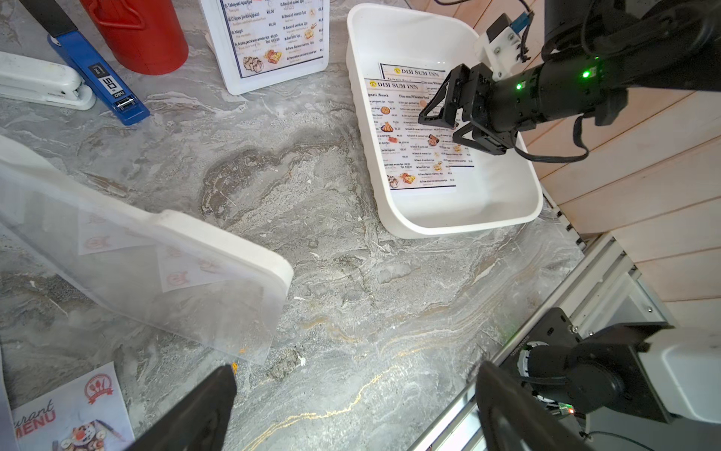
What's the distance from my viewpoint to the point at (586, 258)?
around 17.4 inches
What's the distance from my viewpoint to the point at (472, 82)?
around 11.9 inches
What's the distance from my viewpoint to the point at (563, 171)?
around 19.5 inches
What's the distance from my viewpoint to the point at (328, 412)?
around 10.9 inches
